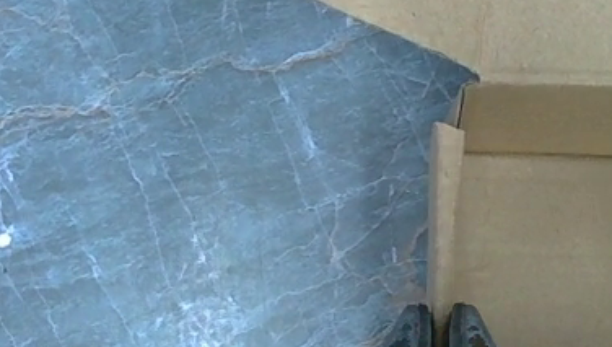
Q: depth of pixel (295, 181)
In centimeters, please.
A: 19.1 centimeters from the camera.
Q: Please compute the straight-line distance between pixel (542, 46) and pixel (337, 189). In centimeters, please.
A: Around 7.3 centimeters, point to point.
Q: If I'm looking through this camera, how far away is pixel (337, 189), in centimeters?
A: Somewhere near 18.9 centimeters.
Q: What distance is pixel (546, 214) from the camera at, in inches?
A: Roughly 7.0 inches.
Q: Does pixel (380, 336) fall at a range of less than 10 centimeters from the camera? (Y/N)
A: N.
